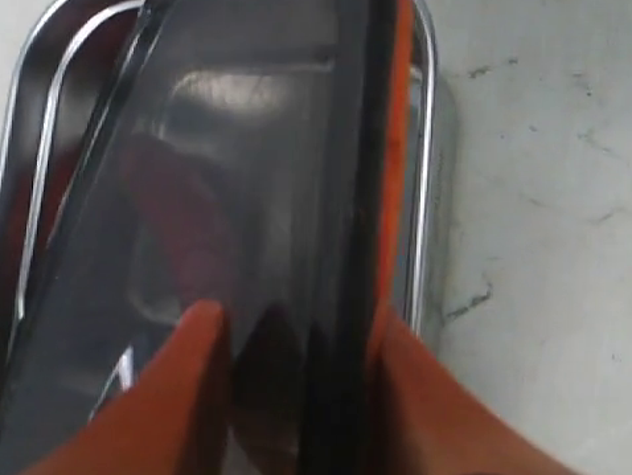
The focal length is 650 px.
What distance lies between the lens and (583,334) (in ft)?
0.595

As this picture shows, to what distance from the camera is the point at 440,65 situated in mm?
203

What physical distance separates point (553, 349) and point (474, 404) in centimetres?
10.6

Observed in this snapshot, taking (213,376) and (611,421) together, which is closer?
(213,376)

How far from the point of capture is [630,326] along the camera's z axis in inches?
6.96

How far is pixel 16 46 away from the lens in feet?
0.959

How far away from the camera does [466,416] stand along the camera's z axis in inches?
3.31

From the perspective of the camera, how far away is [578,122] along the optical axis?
7.27 inches

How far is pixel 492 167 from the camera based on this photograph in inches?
7.64

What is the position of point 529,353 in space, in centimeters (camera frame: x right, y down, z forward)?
(5.9, 3.2, 18.7)

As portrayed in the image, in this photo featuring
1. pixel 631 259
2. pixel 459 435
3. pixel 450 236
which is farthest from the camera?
pixel 450 236

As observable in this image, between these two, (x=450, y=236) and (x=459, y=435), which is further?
(x=450, y=236)

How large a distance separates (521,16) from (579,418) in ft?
0.373

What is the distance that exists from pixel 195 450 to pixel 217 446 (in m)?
0.021

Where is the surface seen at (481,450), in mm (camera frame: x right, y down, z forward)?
(18, 23, 76)

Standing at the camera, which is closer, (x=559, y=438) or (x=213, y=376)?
(x=213, y=376)

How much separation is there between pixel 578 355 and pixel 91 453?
0.144 metres

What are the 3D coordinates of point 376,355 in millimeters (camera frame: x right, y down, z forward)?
(9, 17, 99)

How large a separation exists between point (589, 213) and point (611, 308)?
26 mm

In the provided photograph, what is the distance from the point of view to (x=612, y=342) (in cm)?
17.8

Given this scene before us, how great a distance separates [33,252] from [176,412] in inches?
6.08

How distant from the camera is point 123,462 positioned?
0.233 ft

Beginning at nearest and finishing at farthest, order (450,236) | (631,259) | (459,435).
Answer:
(459,435)
(631,259)
(450,236)
